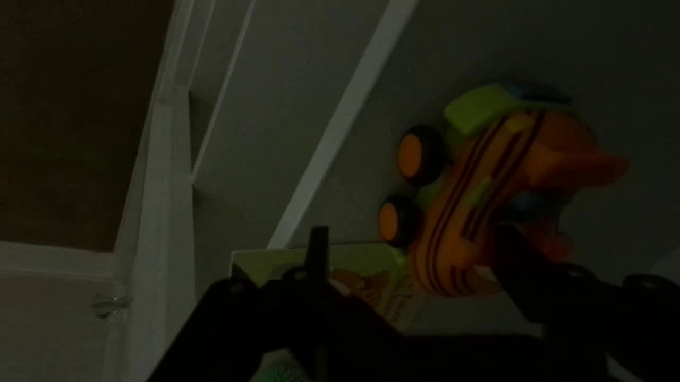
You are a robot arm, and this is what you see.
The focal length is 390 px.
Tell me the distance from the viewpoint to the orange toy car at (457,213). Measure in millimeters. 181 millimeters.
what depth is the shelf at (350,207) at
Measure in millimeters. Roughly 211 millimeters from the viewpoint.
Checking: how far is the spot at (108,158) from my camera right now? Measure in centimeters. It's roughly 84.9 centimeters from the lens.
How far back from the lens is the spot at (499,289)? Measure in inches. Roughly 7.9 inches from the viewpoint.
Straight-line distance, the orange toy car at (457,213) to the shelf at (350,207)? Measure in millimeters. I get 58 millimeters.
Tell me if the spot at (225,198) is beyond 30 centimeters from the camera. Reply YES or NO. YES
